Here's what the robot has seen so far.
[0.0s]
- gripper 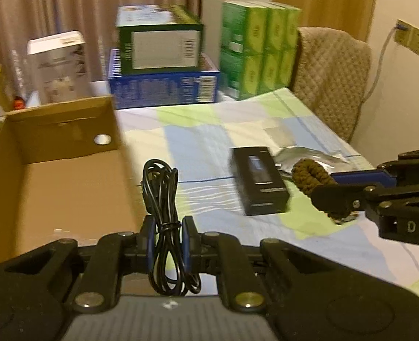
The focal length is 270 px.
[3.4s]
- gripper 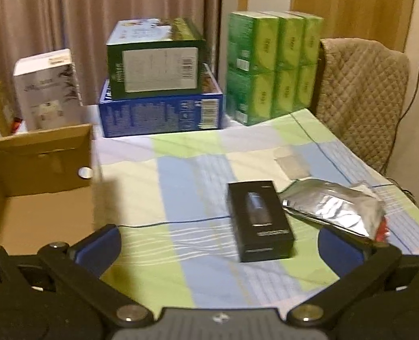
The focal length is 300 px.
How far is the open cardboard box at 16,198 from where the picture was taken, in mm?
483 millimetres
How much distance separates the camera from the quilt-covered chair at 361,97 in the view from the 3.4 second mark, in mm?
886 millimetres
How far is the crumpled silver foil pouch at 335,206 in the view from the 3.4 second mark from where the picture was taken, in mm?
448 millimetres
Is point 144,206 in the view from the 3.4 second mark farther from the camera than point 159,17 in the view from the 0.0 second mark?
No
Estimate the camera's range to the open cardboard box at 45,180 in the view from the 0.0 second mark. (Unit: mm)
449 millimetres
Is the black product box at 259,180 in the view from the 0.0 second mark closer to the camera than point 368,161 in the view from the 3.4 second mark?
Yes
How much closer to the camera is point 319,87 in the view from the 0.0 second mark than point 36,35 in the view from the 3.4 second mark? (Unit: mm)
401 millimetres
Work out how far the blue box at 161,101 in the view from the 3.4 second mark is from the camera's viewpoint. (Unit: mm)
631 millimetres
